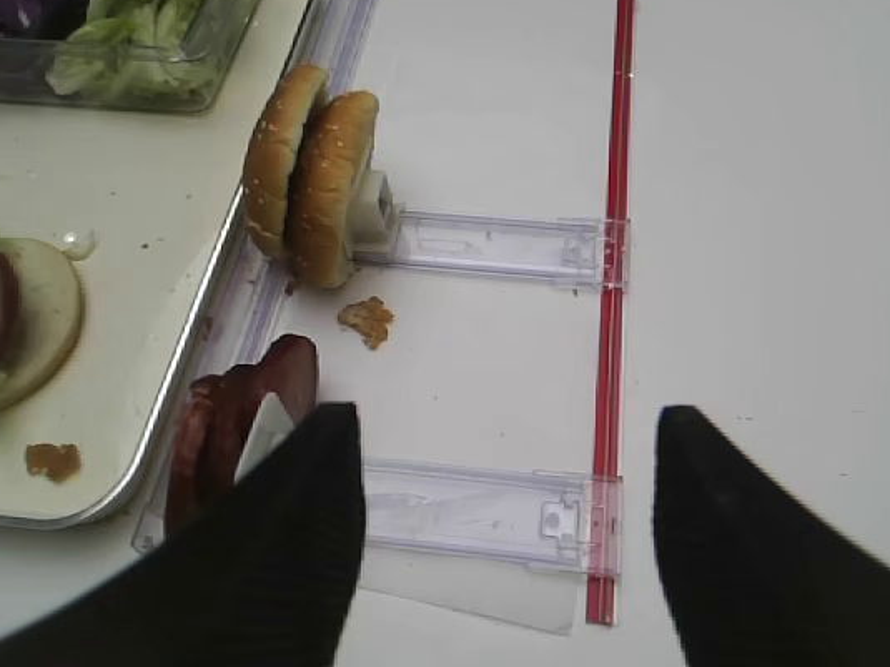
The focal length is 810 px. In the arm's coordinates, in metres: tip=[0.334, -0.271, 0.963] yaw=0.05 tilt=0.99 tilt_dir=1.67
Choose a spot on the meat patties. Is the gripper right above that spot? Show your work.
Meat patties: at (240, 416)
Where the gripper would land: below the image
Offset right in the image ≈ -0.107 m
Offset up in the image ≈ 0.076 m
Image right, in the arm's axes = (cos(yaw), sin(yaw)) = (cos(0.05), sin(0.05)) = (0.999, 0.050)
Image up, in the arm's axes = (-sin(yaw), cos(yaw)) = (-0.050, 0.999)
Move = offset right * image right + offset up * image up = -0.107 * (0.999, 0.050) + 0.076 * (-0.050, 0.999) = (-0.111, 0.071) m
New position = tip + move = (0.334, -0.271) + (-0.111, 0.071) = (0.223, -0.200) m
Length of the move = sqrt((-0.111)^2 + 0.071^2) = 0.132 m
Lined up (within 0.02 m)? 0.132 >= 0.02, so no
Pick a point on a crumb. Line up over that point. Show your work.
Crumb: at (370, 318)
Where the gripper would land: below the image
Offset right in the image ≈ -0.079 m
Offset up in the image ≈ 0.147 m
Image right, in the arm's axes = (cos(yaw), sin(yaw)) = (cos(0.05), sin(0.05)) = (0.999, 0.050)
Image up, in the arm's axes = (-sin(yaw), cos(yaw)) = (-0.050, 0.999)
Move = offset right * image right + offset up * image up = -0.079 * (0.999, 0.050) + 0.147 * (-0.050, 0.999) = (-0.086, 0.143) m
New position = tip + move = (0.334, -0.271) + (-0.086, 0.143) = (0.248, -0.128) m
Length of the move = sqrt((-0.086)^2 + 0.143^2) = 0.167 m
Lined up to begin with (within 0.02 m)? 0.167 >= 0.02, so no
